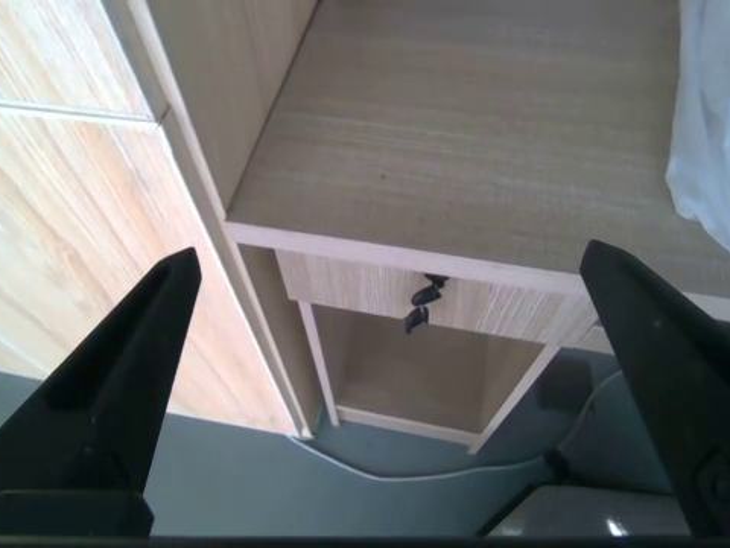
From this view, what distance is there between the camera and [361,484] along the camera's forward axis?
0.964 meters

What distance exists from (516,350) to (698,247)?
1.137 feet

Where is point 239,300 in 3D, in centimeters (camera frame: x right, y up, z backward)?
(-12.7, -2.7, -48.9)

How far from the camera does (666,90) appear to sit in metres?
0.486

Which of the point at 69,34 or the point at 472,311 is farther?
the point at 472,311

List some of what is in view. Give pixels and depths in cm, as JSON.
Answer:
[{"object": "counter", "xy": [495, 137], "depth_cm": 45.1}]

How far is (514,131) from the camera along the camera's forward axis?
1.492 ft

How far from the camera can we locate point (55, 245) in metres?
0.446

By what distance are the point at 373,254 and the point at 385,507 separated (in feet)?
2.359

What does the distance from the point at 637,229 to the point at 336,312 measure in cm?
45.4

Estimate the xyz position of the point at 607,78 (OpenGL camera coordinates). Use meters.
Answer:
(0.238, 0.192, -0.496)

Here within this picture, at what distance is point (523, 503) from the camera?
3.088ft

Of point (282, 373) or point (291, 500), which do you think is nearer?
point (282, 373)

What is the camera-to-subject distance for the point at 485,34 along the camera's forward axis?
532mm

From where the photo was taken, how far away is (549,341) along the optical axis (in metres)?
0.502

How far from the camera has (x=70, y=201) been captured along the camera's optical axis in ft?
1.249

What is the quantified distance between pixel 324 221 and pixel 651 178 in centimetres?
27.8

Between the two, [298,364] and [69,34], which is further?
[298,364]
